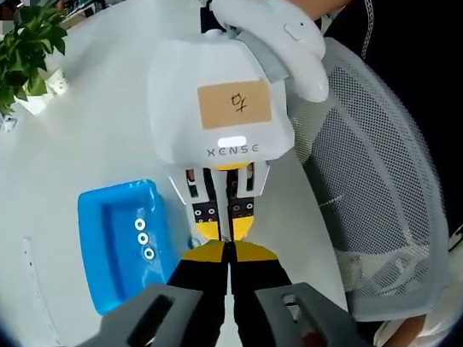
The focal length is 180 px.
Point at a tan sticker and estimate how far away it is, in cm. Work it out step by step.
Location: (237, 103)
Edges: (199, 108), (269, 99)
Size in the image = √((269 − 199)² + (108 − 99)²) = 71 px
True size ≈ 2.6 cm
Distance = focal length × true size ÷ size in the image = 180 × 2.6 ÷ 71 = 6.6 cm
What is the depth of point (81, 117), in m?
0.296
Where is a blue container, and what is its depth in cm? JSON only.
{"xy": [128, 255], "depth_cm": 19.6}
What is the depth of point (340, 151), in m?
0.241
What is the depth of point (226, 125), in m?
0.063
